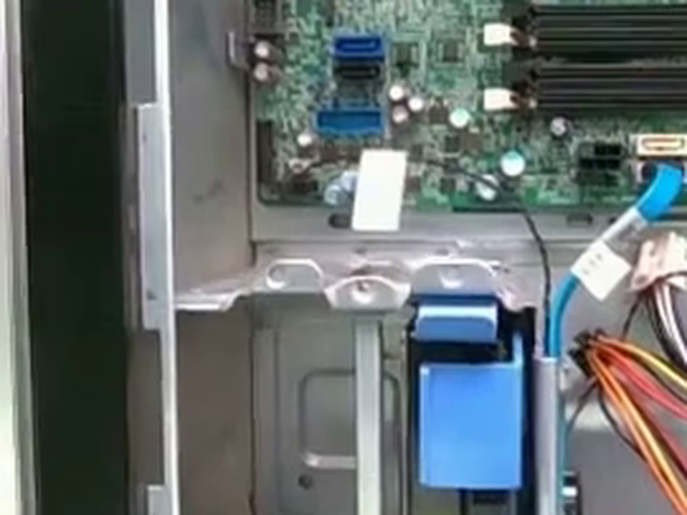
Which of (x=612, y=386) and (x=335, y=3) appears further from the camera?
(x=335, y=3)

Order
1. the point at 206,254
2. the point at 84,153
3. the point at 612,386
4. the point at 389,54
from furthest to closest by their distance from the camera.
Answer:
the point at 389,54 > the point at 206,254 > the point at 612,386 > the point at 84,153

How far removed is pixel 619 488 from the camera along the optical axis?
0.352 meters

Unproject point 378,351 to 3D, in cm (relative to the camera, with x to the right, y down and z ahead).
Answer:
(0.8, 2.0, 21.2)

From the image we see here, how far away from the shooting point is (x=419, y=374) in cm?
20.6

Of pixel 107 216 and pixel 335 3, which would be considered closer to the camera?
pixel 107 216

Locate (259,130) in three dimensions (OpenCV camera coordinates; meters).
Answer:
(-0.028, -0.043, 0.347)

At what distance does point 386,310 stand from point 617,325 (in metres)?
0.163

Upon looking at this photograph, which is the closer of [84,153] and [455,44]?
[84,153]

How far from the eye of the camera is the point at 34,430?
20.4 cm

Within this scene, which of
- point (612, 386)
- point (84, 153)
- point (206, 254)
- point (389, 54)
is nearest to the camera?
point (84, 153)

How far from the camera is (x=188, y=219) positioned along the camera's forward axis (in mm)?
302

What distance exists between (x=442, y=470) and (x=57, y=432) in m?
0.077

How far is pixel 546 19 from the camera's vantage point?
32.8 cm

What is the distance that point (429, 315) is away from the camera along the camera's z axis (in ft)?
0.658

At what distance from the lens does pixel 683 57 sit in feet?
1.064

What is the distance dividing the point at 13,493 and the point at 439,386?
0.808ft

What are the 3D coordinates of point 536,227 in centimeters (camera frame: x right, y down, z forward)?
(6.8, -1.1, 34.6)

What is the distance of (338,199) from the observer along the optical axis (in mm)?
345

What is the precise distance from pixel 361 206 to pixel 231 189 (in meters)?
0.070

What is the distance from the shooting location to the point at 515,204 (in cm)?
33.9

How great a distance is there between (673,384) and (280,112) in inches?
6.34

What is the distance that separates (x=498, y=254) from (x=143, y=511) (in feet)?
0.585
